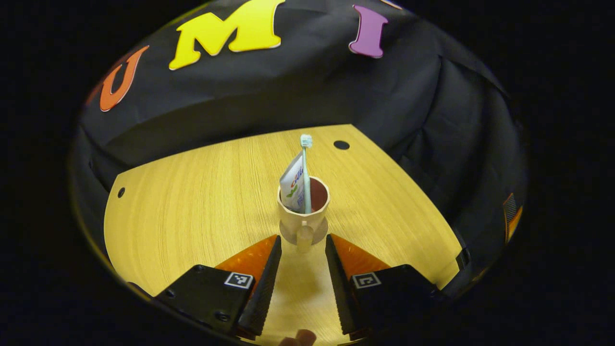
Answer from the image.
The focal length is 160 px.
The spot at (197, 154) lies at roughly 365mm from the camera.
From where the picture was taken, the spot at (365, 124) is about 503mm away.
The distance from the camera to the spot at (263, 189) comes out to 309mm.
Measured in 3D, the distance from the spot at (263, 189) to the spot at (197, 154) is 258mm.
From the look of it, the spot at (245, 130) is 404mm from the camera.
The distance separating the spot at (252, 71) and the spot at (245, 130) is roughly 201mm.
